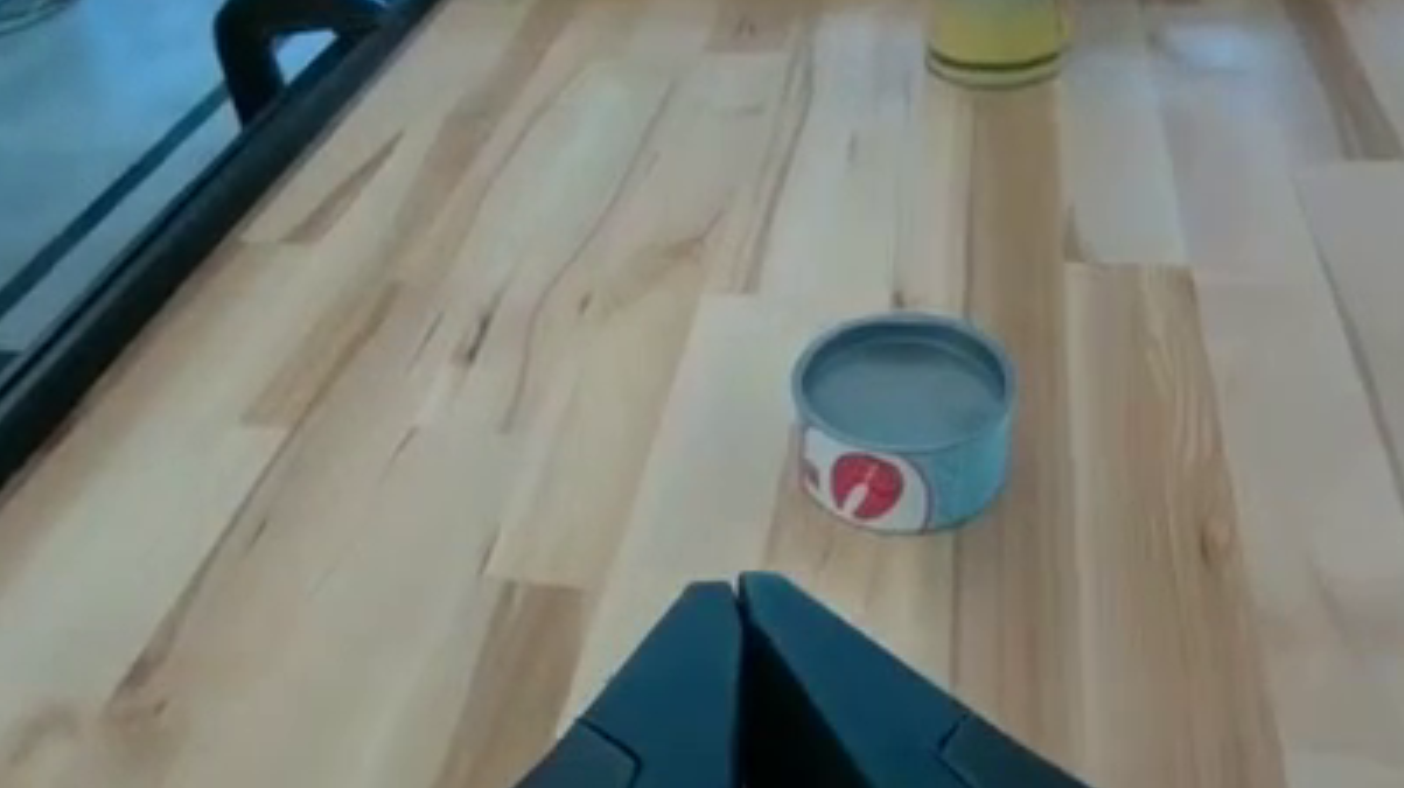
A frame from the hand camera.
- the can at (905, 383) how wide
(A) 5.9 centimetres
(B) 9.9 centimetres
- (A)
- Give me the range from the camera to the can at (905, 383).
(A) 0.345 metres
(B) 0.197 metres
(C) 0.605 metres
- (A)
